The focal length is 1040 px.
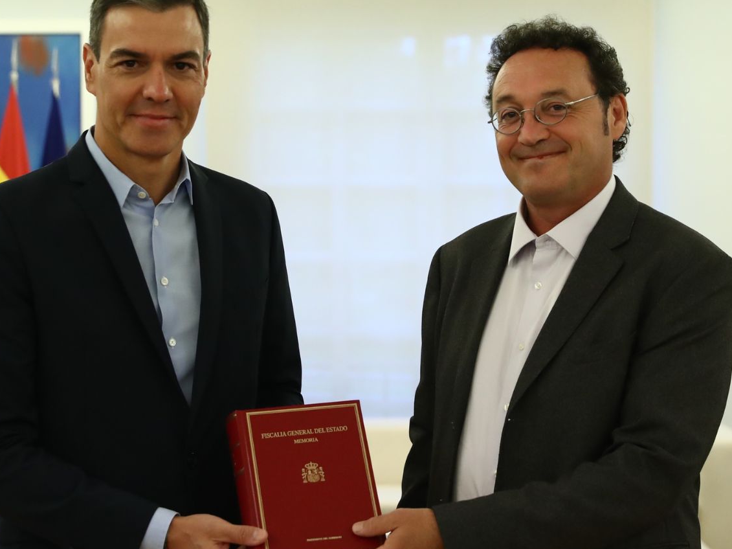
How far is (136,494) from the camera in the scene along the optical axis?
1.81m

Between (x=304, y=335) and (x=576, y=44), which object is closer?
(x=576, y=44)

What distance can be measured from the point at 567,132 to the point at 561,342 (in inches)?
15.6

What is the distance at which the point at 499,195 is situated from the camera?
5726 mm

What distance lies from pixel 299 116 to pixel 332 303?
3.47 feet

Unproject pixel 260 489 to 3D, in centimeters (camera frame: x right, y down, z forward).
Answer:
(-18, 37, 178)

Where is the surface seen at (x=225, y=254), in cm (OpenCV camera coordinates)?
(-27, -4, 196)

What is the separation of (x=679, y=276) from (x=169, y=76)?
0.96 meters

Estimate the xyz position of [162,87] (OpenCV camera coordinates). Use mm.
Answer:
(-357, -329, 1818)

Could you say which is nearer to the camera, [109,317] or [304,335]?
[109,317]

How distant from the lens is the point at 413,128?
18.8ft

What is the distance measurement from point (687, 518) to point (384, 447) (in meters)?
3.31

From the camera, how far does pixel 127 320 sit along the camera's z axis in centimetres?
179

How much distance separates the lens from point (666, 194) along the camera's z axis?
5.79m

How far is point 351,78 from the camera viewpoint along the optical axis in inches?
226

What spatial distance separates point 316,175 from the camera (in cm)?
574

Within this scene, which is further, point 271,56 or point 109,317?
point 271,56

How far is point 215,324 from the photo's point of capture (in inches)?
72.6

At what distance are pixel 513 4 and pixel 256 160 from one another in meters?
1.64

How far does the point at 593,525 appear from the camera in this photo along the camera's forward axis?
1.73m

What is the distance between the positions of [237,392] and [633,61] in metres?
4.31
